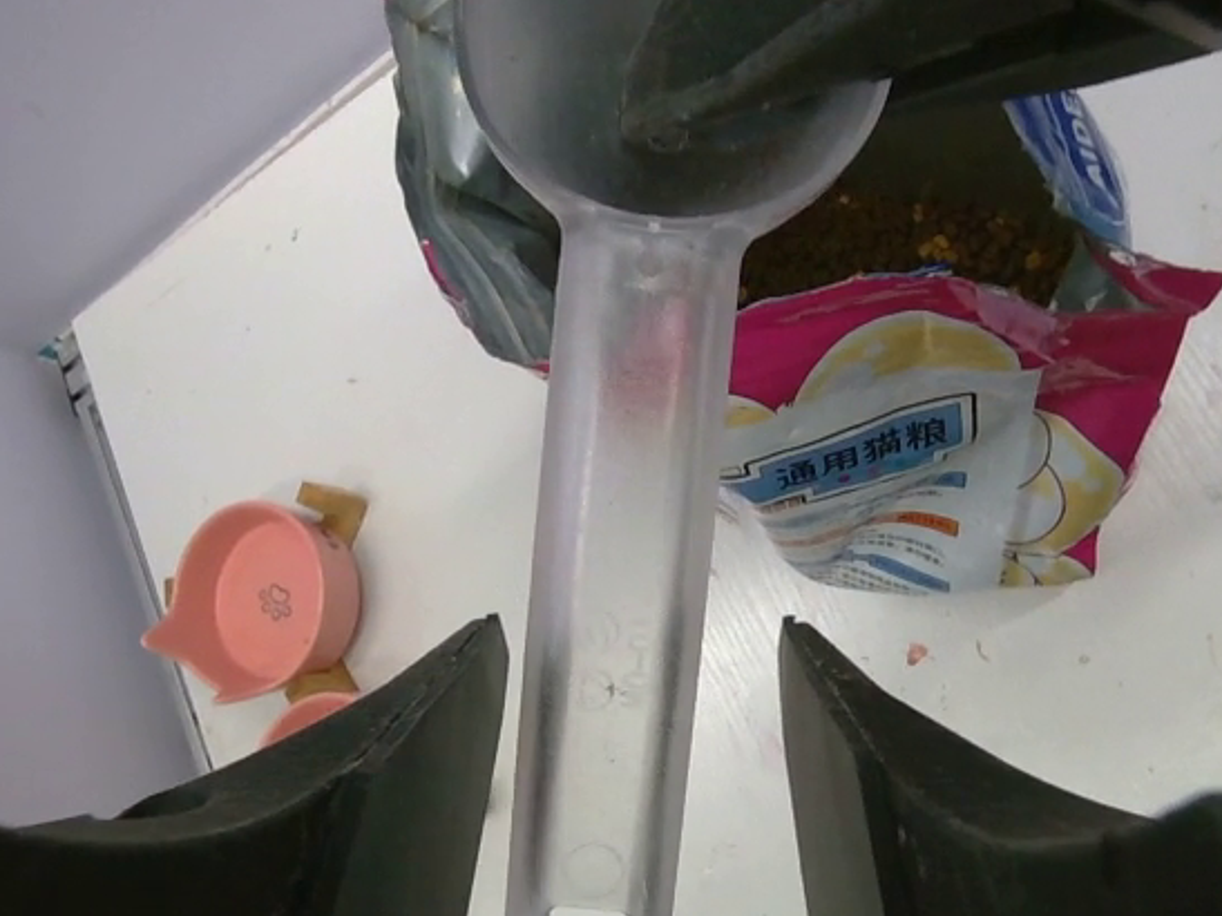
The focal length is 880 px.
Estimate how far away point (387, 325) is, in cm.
62.3
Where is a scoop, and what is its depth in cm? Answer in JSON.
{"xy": [657, 226], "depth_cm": 12.0}
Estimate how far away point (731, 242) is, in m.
0.122
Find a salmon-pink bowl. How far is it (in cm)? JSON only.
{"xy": [264, 611], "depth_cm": 60.0}
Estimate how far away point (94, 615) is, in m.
0.672
